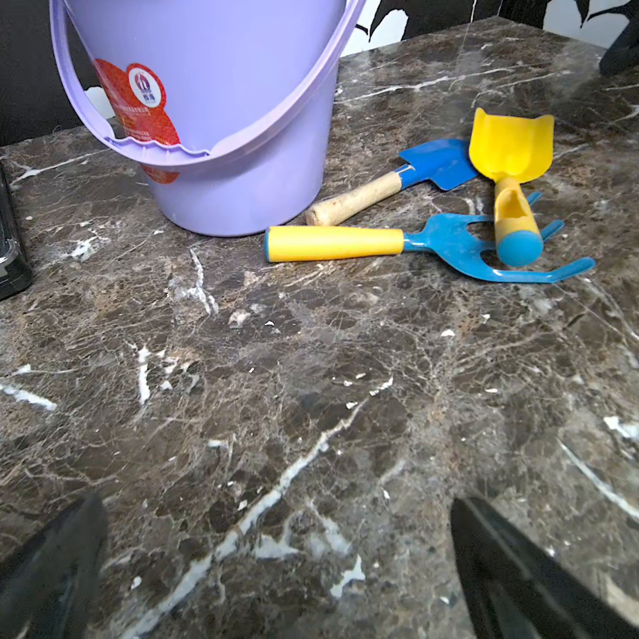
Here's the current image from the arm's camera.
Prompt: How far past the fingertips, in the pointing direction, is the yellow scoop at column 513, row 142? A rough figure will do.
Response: Around 29 cm

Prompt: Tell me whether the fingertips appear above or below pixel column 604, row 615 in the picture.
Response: Above

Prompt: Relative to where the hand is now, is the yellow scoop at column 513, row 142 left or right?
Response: Right

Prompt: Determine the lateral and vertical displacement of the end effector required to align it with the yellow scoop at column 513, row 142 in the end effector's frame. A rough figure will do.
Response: Right 22 cm, then up 7 cm

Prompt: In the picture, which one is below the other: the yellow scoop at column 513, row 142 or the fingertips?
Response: The fingertips

